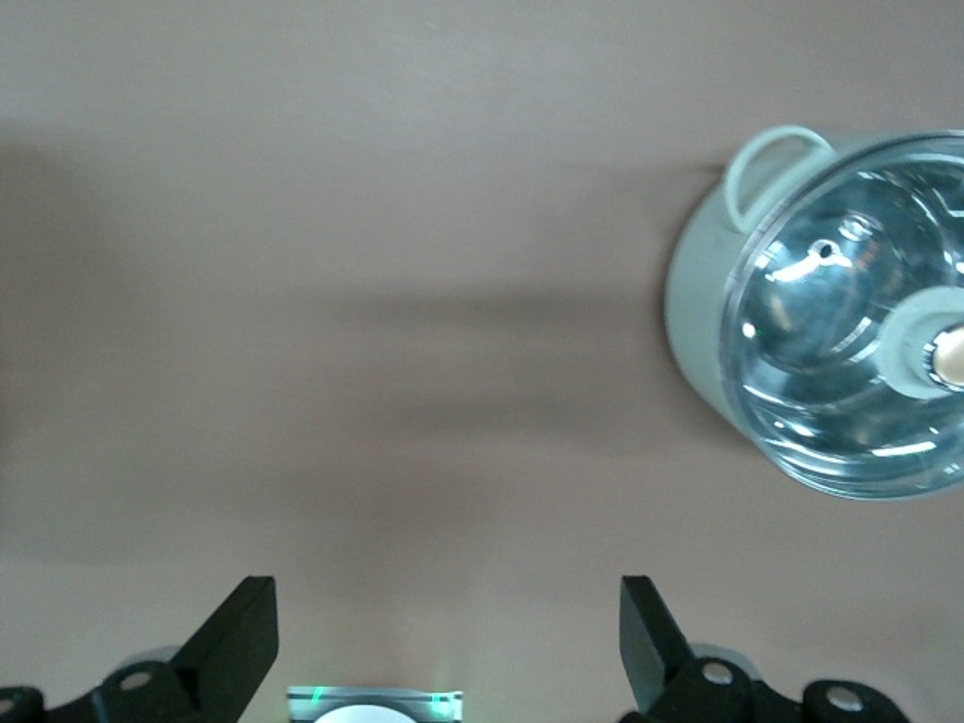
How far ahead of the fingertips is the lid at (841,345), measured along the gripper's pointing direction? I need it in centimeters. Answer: 30.3 cm
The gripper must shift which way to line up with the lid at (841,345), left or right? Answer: Right
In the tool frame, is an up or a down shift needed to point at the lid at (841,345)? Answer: Up
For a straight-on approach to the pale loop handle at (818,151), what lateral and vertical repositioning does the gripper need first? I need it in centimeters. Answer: Right 21.8 cm; up 18.1 cm
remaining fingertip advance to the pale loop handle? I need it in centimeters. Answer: 21.6 cm
